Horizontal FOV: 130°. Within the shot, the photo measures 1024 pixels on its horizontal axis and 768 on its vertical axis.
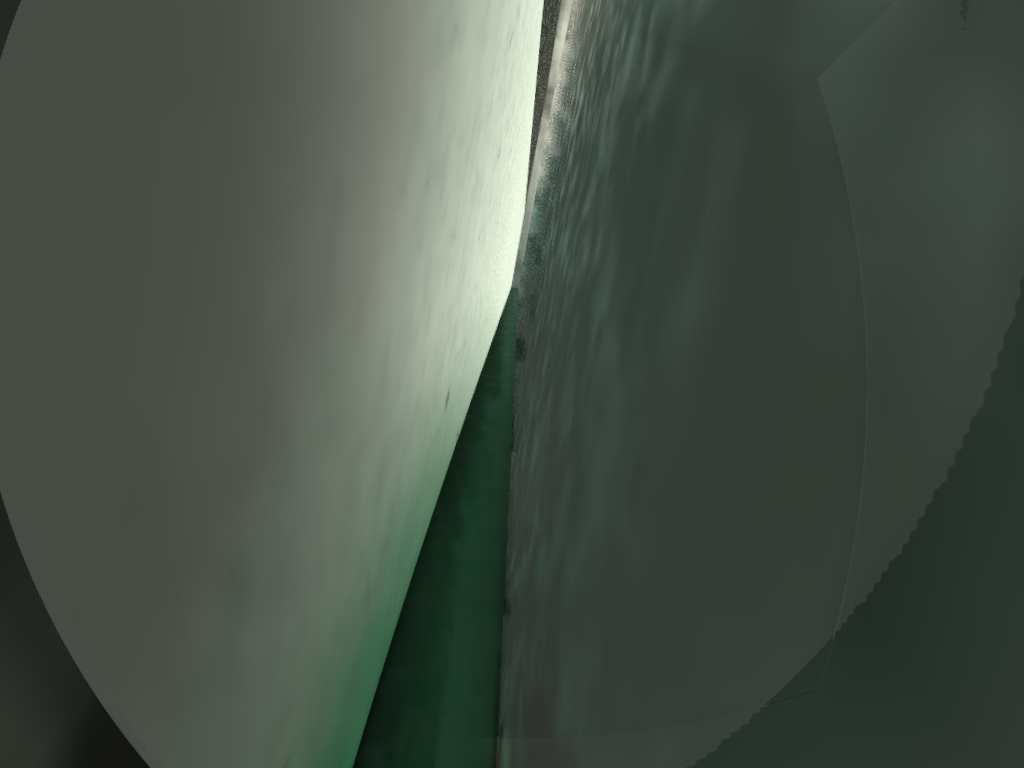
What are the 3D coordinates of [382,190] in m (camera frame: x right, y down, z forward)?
(-0.050, -0.075, 0.159)

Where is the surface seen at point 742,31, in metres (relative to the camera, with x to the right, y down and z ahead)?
(0.056, -0.085, 0.075)

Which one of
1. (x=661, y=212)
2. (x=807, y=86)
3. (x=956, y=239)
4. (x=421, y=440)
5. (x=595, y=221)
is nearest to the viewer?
(x=956, y=239)

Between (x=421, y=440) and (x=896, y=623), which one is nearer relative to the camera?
(x=896, y=623)

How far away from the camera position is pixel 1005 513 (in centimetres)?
2.0

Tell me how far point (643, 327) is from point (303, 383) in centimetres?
10.7

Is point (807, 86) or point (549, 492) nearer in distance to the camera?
point (807, 86)

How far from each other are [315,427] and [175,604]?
0.260ft

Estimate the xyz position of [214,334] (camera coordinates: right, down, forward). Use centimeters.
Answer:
(-5.9, -1.0, 7.6)

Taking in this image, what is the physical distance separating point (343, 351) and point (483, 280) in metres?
0.643

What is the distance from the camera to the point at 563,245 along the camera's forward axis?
1.526 feet

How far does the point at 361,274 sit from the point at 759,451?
0.143 m

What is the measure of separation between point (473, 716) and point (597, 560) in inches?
10.04

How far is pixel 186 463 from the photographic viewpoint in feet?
0.232

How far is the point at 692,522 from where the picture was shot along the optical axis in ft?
0.271

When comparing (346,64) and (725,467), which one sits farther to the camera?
(346,64)

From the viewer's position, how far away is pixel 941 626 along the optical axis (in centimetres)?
2.3

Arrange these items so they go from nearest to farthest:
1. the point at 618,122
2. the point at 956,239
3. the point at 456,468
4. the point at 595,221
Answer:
the point at 956,239 → the point at 618,122 → the point at 595,221 → the point at 456,468

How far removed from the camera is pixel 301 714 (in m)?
0.134

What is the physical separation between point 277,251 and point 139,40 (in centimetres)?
6.3

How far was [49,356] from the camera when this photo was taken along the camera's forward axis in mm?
36

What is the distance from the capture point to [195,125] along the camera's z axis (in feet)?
0.174

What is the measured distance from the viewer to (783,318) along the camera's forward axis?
0.062 m
